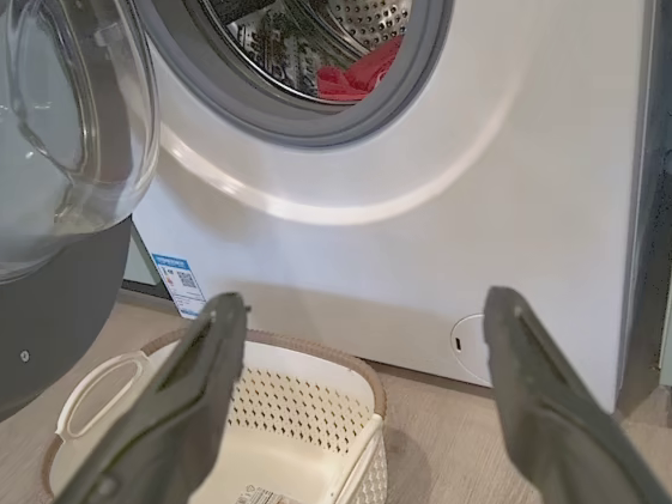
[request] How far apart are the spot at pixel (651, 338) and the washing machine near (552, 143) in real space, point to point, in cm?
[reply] 28.4cm
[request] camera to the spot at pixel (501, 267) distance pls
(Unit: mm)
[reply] 529mm
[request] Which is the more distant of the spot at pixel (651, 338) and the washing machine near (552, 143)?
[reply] The spot at pixel (651, 338)
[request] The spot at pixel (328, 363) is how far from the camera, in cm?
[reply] 57.0cm
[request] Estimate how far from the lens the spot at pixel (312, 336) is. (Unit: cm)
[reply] 74.7cm
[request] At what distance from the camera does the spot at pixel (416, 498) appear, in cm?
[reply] 58.7cm
